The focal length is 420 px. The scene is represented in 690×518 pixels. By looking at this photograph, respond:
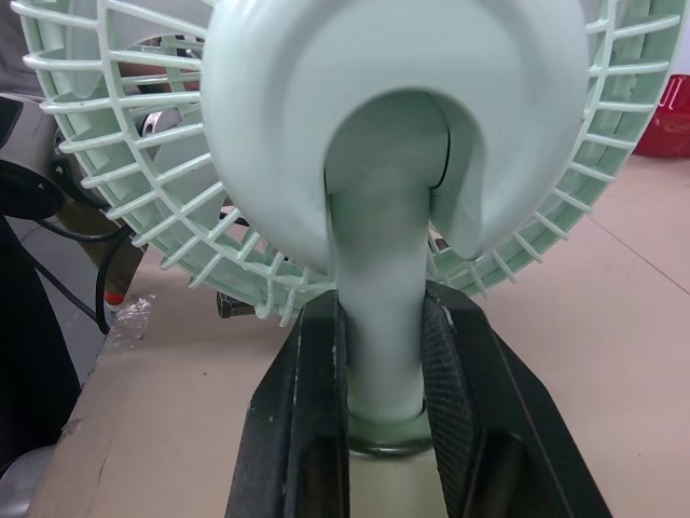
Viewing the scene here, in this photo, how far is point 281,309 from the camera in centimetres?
10.4

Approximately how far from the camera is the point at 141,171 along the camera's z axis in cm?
8.5

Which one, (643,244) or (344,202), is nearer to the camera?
(344,202)

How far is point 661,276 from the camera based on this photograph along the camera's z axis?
11.93 inches

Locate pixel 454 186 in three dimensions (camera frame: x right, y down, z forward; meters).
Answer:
(0.017, -0.011, 0.067)

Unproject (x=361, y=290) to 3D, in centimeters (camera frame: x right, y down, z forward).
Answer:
(0.3, 0.6, 7.9)

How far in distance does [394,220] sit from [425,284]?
0.058ft

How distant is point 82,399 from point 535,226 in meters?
0.256

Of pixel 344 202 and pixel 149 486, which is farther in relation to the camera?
pixel 149 486

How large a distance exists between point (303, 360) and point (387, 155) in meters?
0.034

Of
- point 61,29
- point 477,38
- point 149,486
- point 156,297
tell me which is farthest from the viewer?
point 156,297

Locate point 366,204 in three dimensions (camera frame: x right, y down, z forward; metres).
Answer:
(0.003, -0.009, 0.070)

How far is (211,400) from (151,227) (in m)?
0.171

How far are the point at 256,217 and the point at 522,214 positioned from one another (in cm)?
4.0

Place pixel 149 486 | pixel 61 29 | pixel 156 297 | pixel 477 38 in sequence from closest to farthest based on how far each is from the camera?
pixel 477 38, pixel 61 29, pixel 149 486, pixel 156 297

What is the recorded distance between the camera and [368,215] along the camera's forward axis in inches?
2.77

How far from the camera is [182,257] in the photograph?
9.4cm

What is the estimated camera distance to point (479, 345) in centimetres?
6.7

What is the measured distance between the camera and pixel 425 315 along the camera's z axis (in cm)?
8.2

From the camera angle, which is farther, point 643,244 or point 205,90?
point 643,244

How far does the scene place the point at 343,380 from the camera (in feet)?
0.211

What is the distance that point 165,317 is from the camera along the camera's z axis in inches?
11.62
